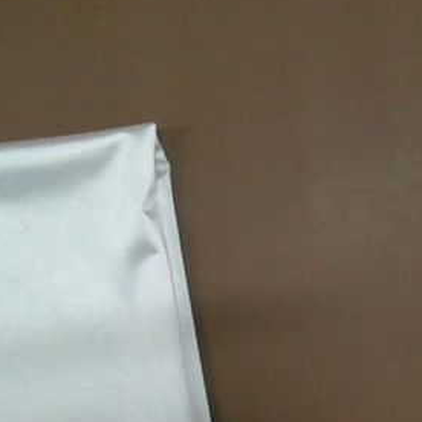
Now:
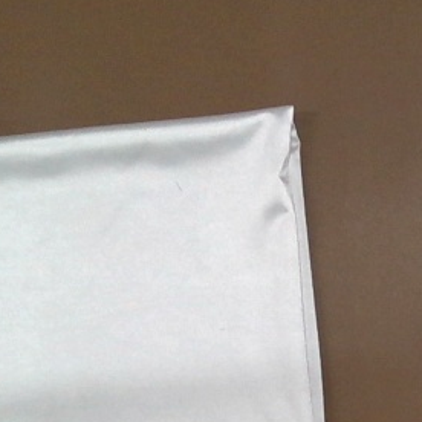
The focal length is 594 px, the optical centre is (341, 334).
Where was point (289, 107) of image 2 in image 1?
[150, 125]
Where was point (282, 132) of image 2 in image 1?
[142, 156]
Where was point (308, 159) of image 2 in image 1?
[181, 185]
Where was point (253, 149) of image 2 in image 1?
[110, 177]
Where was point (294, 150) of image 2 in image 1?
[162, 175]
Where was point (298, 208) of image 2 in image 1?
[172, 245]
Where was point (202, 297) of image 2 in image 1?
[63, 355]
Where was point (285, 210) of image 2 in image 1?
[154, 250]
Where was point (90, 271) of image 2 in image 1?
out of view
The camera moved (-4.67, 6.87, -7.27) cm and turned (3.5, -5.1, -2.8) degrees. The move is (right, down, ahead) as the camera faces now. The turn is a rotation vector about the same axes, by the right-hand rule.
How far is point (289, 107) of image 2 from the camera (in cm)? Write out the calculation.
Same point in image 1: (150, 125)
Lens distortion: small
With the camera's turn undone = (150, 125) rotated by (-3.5, 5.1, 2.8) degrees = (219, 162)
Shift in x = 219 - 289 = -70 px
Pixels from centre = 219 - 341 = -122 px
Depth = (focal length * move right - pixels from centre * move ahead) / shift = (594 * (-4.67) - (-122) * (-7.27)) / (-70) = (-2773.98 - 886.94) / (-70) = -3660.92 / (-70) = 52.3 cm
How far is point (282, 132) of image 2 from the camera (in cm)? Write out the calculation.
Same point in image 1: (142, 156)
Lens distortion: small
With the camera's turn undone = (142, 156) rotated by (-3.5, 5.1, 2.8) degrees = (210, 191)
Shift in x = 210 - 282 = -72 px
Pixels from centre = 210 - 341 = -131 px
Depth = (focal length * move right - pixels from centre * move ahead) / shift = (594 * (-4.67) - (-131) * (-7.27)) / (-72) = (-2773.98 - 952.37) / (-72) = -3726.35 / (-72) = 51.8 cm
